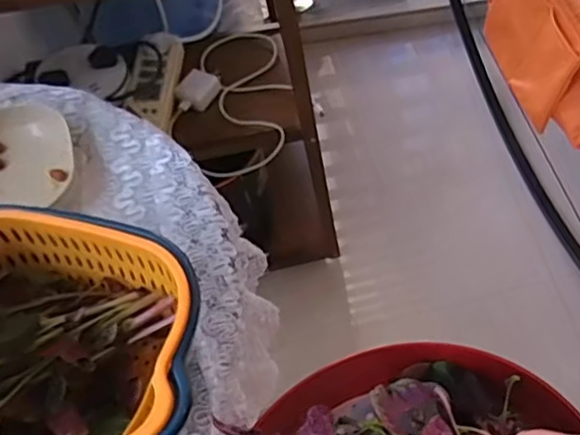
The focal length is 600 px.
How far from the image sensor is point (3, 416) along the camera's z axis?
47.9 cm

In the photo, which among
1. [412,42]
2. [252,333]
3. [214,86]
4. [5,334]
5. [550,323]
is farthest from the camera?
[412,42]

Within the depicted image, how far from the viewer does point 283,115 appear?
3.270ft

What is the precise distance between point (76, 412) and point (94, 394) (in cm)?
1.6

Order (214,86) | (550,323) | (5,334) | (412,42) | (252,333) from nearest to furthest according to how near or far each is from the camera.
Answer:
(5,334) < (252,333) < (214,86) < (550,323) < (412,42)

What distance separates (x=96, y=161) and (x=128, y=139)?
37 millimetres

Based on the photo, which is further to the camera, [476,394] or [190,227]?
[190,227]

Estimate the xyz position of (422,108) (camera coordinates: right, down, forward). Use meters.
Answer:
(0.454, -0.366, 2.016)

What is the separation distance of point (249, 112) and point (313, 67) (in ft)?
3.220

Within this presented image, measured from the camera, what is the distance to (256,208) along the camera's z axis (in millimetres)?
1120

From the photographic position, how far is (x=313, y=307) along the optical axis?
1217mm

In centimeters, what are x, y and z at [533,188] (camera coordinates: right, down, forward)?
(54.0, -6.5, 126.2)

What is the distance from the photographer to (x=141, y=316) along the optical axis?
509 millimetres

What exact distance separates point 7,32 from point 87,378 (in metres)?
0.782

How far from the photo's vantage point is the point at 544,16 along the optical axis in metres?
0.925

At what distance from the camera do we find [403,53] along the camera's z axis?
80.43 inches

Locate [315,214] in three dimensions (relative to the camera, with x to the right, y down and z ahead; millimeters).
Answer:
(57, -4, 1147)

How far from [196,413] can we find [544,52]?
0.777 meters

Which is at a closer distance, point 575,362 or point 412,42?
point 575,362

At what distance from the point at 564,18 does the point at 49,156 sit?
28.38 inches

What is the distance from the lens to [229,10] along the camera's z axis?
4.089 feet

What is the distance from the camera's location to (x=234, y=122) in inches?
39.24

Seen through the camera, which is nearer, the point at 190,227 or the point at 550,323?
the point at 190,227
